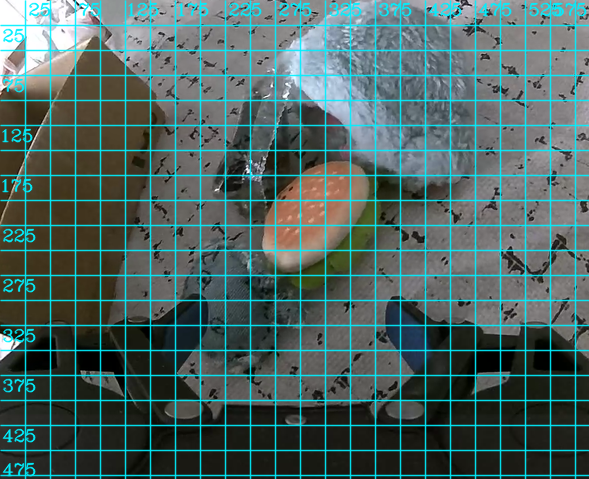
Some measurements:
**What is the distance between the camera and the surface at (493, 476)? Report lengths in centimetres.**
Roughly 4.0 centimetres.

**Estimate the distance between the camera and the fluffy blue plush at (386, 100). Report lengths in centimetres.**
Roughly 13.7 centimetres.

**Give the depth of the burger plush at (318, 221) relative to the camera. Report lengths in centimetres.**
Roughly 15.5 centimetres.

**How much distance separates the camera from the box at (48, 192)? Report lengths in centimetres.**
Roughly 18.0 centimetres.

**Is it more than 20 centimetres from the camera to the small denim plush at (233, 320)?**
No.

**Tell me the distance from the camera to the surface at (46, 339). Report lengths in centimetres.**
Roughly 7.5 centimetres.

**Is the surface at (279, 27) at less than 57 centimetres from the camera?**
Yes.

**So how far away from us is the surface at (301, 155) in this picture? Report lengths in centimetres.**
Roughly 21.9 centimetres.

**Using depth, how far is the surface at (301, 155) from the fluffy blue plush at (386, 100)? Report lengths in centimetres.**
Roughly 8.8 centimetres.

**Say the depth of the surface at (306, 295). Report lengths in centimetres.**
Roughly 18.2 centimetres.

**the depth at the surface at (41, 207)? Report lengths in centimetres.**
Roughly 17.7 centimetres.

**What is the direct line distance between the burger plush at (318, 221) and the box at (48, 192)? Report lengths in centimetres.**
Roughly 15.4 centimetres.

